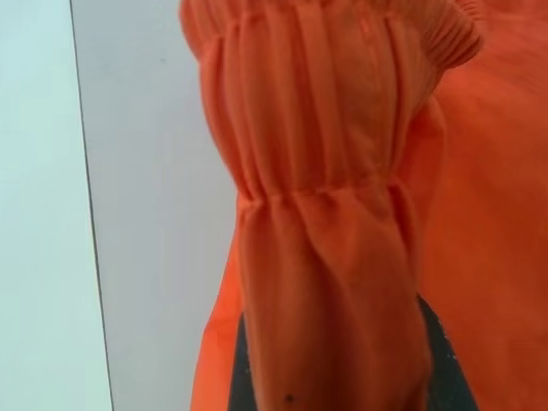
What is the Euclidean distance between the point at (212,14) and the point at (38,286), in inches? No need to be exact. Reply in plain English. The vector from the point at (212,14) to the point at (38,286) has a length of 10in.
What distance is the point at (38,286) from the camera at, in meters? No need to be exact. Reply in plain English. The depth of the point at (38,286) is 0.28m.
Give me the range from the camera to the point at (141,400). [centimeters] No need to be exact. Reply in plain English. The point at (141,400) sits 21cm from the camera.
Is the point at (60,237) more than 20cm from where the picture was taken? Yes.
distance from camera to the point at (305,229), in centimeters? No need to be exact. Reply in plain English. In camera coordinates, the point at (305,229) has a depth of 7cm.
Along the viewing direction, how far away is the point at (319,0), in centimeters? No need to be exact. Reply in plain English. Measured from the camera, the point at (319,0) is 7cm away.
